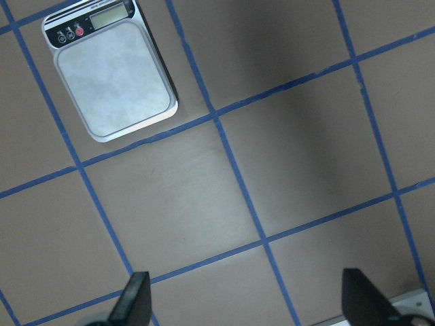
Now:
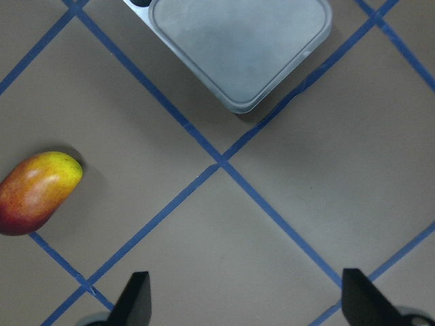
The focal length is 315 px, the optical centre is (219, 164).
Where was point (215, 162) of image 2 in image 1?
[74, 165]
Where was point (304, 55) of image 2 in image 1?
[149, 123]
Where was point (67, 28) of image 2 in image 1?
[3, 35]
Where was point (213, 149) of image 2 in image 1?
[77, 156]
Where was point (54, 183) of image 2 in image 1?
out of view
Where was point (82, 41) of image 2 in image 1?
[10, 49]
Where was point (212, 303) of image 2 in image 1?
[40, 260]
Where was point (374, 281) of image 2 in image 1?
[156, 286]
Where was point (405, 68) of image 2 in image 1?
[221, 154]
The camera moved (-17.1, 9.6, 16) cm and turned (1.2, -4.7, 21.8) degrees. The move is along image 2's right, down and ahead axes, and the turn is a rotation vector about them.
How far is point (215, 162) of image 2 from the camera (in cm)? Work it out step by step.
Match in image 1: (74, 165)
Lens distortion: small
With the camera's turn undone = (74, 165) rotated by (-1.2, 4.7, -21.8) degrees = (115, 219)
Shift in x = 115 - 215 = -100 px
Pixels from centre = 115 - 219 = -104 px
Depth = (focal length * move right - pixels from centre * move ahead) / shift = (315 * (-17.1) - (-104) * 16) / (-100) = (-5386.5 - (-1664)) / (-100) = -3722.5 / (-100) = 37.2 cm
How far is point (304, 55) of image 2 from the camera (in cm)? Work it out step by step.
Match in image 1: (149, 123)
Lens distortion: small
With the camera's turn undone = (149, 123) rotated by (-1.2, 4.7, -21.8) degrees = (166, 154)
Shift in x = 166 - 304 = -138 px
Pixels from centre = 166 - 219 = -53 px
Depth = (focal length * move right - pixels from centre * move ahead) / shift = (315 * (-17.1) - (-53) * 16) / (-138) = (-5386.5 - (-848)) / (-138) = -4538.5 / (-138) = 32.9 cm
